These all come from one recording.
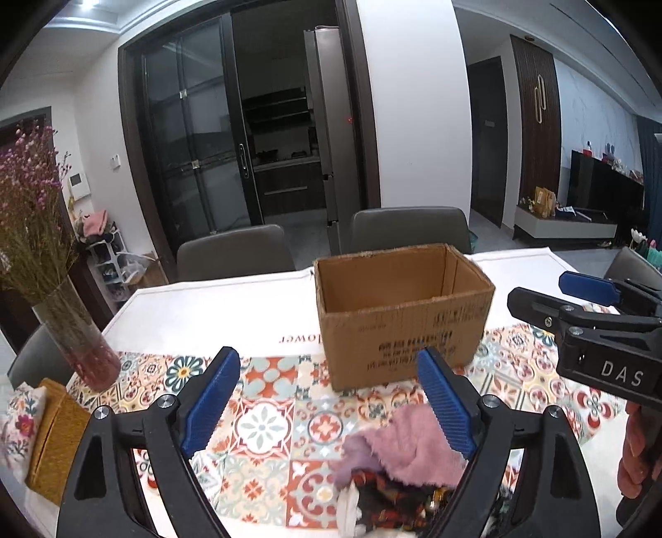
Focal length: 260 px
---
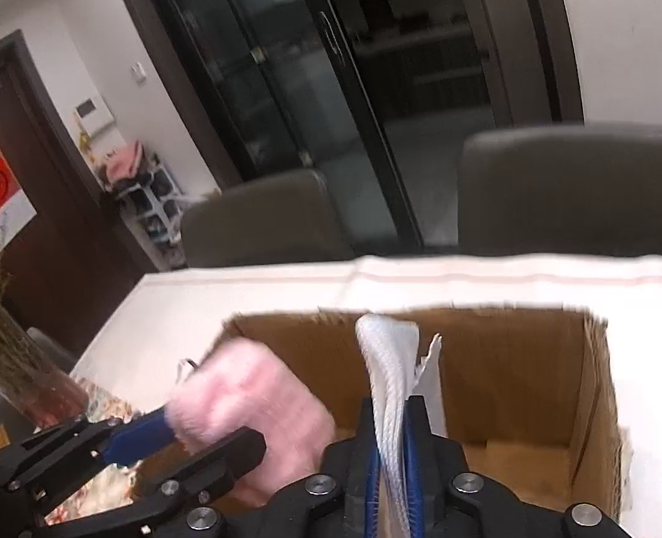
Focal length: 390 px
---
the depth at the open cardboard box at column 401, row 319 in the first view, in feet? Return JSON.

{"answer_ft": 0.9}

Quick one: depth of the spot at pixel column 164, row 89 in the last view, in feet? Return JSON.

{"answer_ft": 5.0}

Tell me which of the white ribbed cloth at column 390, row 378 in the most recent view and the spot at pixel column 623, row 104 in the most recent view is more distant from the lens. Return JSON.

{"answer": "spot at pixel column 623, row 104 in the most recent view"}

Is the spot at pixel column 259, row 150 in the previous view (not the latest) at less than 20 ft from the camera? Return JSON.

{"answer": true}

